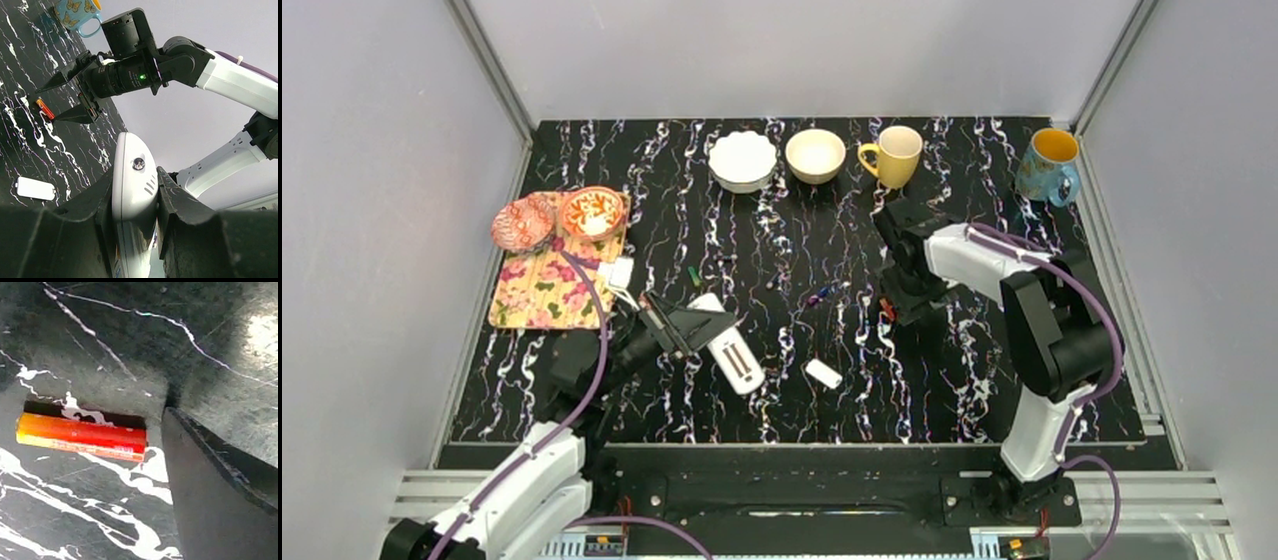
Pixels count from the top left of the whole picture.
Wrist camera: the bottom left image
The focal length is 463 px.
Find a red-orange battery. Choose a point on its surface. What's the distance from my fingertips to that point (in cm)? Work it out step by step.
Where the fingertips would meet: at (75, 423), depth ≈ 14.9 cm
Red-orange battery: at (84, 429), depth ≈ 15.4 cm
Forward = object depth − fingertip depth = 15.4 − 14.9 = 0.5 cm
Right of the fingertips ≈ 0.3 cm
Down from the fingertips ≈ 0.3 cm
Straight-line distance = √(forward² + right² + down²) = √(0.5² + 0.3² + 0.3²) = 0.7 cm
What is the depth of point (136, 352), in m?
0.138
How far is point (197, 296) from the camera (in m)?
0.125
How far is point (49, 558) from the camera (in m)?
0.213
